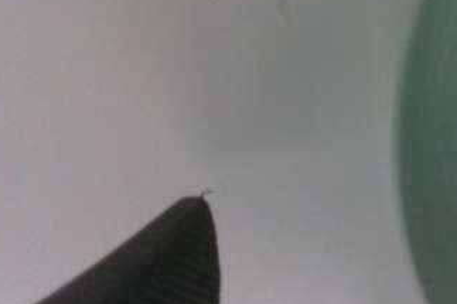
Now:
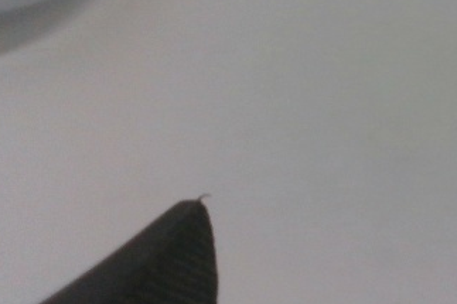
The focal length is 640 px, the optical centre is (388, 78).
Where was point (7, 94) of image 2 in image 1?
out of view
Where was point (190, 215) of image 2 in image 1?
on the gripper
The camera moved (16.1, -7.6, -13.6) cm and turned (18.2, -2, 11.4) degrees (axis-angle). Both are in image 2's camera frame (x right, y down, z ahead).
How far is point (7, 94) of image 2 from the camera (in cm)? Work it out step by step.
Same point in image 1: out of view, so can't triangulate
Depth ≈ 26.9 cm
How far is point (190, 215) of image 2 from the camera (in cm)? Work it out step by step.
Same point in image 1: it moves with the camera, so can't triangulate
Depth ≈ 10.7 cm
